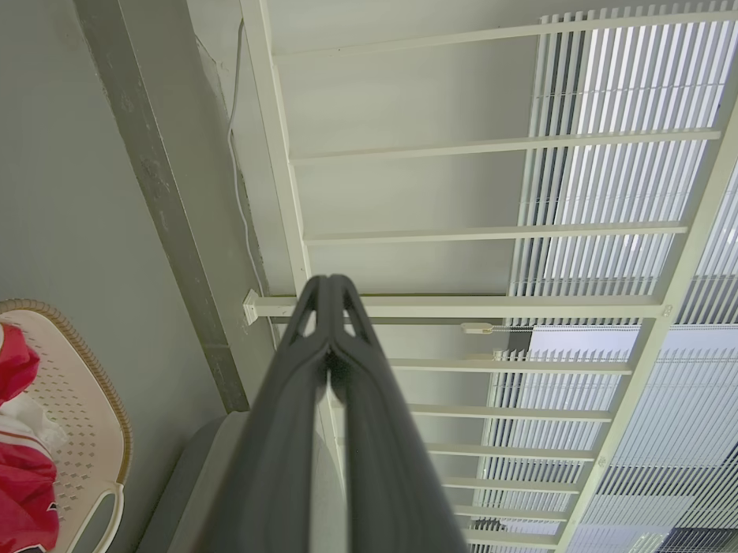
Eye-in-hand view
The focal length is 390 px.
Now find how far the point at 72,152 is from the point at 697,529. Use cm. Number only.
227.2

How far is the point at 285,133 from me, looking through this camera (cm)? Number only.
76.8

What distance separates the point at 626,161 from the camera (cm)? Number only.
82.8

